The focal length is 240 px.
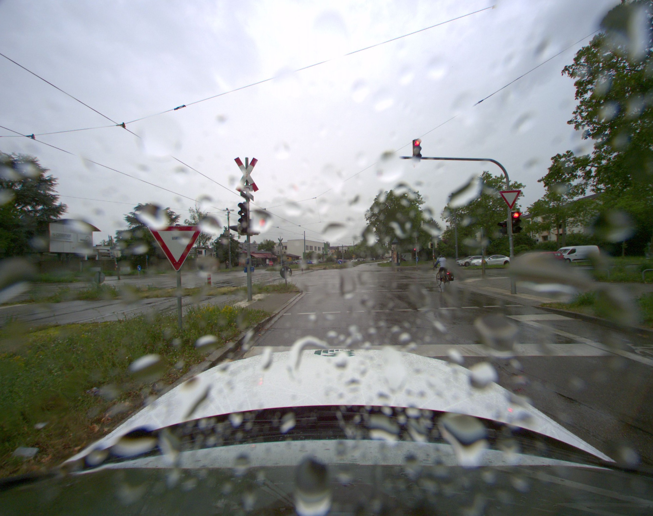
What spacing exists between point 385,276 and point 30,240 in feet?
167

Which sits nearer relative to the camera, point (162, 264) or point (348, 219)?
point (348, 219)

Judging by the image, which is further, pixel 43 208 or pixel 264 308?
pixel 43 208

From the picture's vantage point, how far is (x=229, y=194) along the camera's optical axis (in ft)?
13.6

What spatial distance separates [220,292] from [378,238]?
48.9m

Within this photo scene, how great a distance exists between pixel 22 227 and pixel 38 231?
220cm

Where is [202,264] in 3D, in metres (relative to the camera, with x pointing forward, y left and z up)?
(41.79, 21.90, -1.34)

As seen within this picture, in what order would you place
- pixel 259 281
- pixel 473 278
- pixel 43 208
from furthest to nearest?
pixel 43 208
pixel 473 278
pixel 259 281

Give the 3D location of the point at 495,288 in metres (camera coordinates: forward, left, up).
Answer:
(10.65, -7.16, -1.39)

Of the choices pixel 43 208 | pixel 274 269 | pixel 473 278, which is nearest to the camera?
pixel 473 278

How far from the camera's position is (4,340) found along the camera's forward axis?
485 centimetres

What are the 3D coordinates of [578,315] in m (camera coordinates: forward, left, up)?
(5.88, -5.95, -1.39)

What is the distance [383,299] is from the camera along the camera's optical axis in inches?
342

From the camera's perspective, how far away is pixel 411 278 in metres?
17.1

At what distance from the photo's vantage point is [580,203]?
35565mm

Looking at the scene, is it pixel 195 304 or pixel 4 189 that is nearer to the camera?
pixel 195 304

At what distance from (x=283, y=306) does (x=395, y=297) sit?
14.0 feet

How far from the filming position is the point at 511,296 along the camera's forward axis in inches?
348

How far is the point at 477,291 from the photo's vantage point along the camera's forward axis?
33.8ft

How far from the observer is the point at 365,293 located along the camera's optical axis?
33.7ft

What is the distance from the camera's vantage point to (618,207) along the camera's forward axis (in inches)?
1512

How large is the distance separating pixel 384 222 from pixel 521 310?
143 ft

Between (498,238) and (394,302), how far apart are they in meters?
55.5
